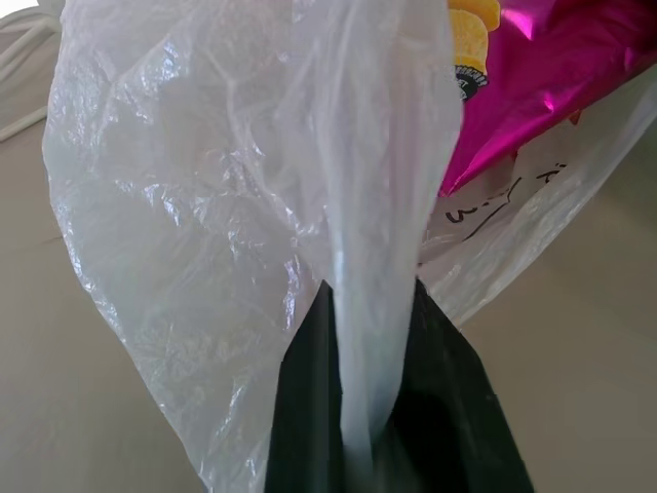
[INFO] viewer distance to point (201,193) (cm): 14.5
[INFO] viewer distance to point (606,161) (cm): 17.2
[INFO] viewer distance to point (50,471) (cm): 15.2
